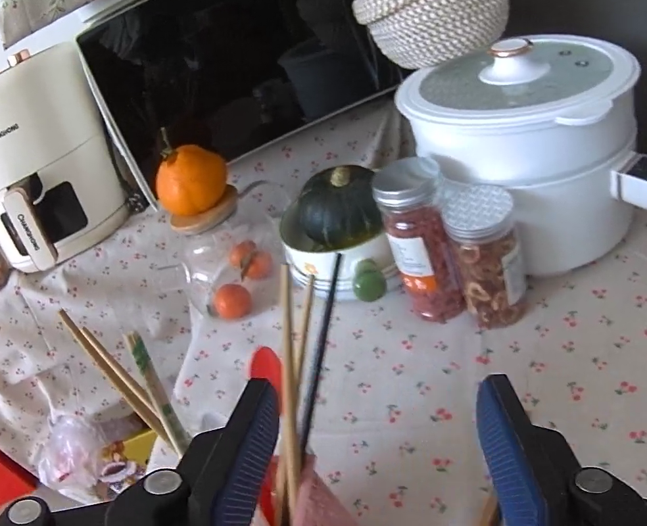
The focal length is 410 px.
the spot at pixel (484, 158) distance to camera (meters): 0.375
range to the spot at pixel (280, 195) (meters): 0.623
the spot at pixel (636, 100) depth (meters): 0.546
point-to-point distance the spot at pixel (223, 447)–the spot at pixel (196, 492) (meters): 0.015
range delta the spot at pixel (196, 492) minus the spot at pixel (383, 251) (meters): -0.387
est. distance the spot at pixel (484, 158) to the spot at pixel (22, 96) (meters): 0.588
